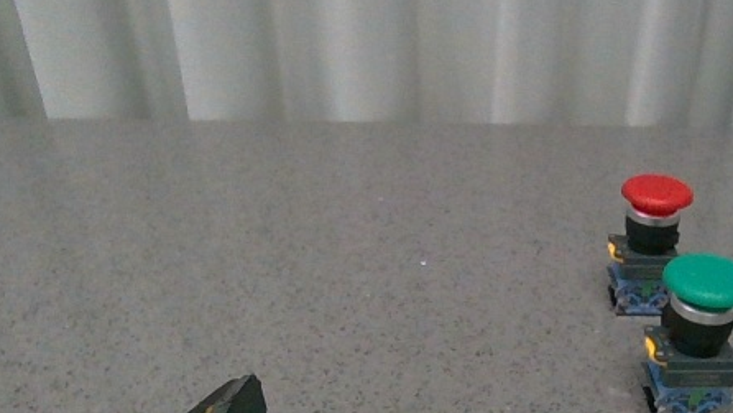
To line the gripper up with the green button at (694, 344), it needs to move 9.2cm right.
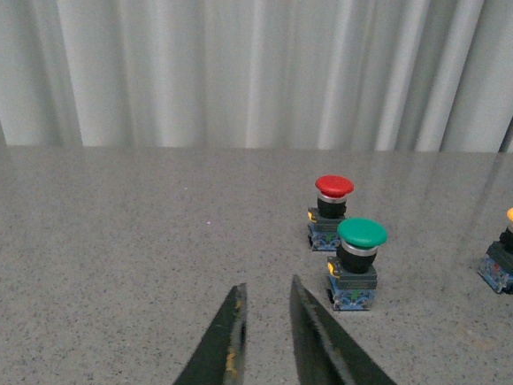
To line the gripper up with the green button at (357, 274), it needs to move 9.6cm right.
